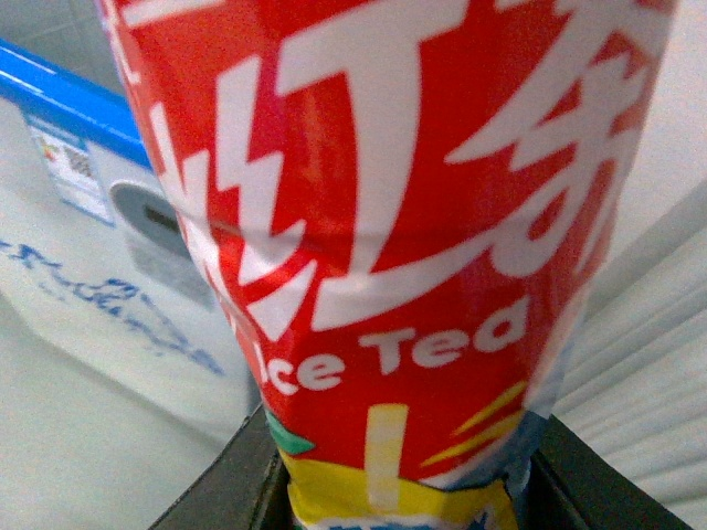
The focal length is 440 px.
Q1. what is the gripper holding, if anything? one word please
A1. package

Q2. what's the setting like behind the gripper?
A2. it's a blurry, pale indoor-looking space with a white, blue-trimmed appliance or box on the left and whitish folds on the right.

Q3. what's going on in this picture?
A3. a black gripper is holding up a shiny red package with big white chinese characters and a yellow bottom, with a white appliance-like thing with blue trim blurred behind it.

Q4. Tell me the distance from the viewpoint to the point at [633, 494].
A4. 6.3 centimeters.

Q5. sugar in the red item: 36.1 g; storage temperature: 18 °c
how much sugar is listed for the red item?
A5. 36.1 g

